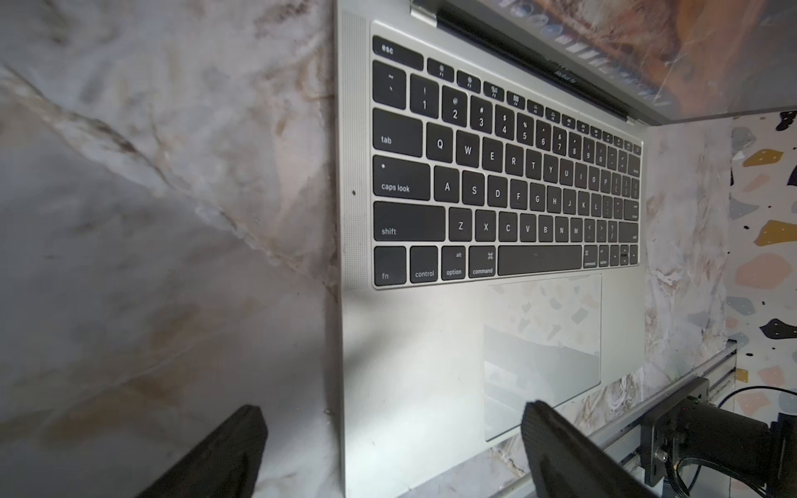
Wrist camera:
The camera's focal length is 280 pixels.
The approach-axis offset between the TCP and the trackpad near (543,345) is 82mm.
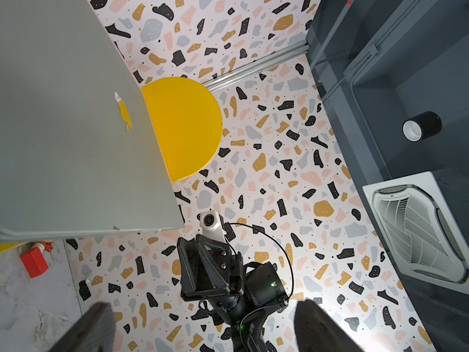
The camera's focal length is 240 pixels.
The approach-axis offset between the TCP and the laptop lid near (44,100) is 43mm.
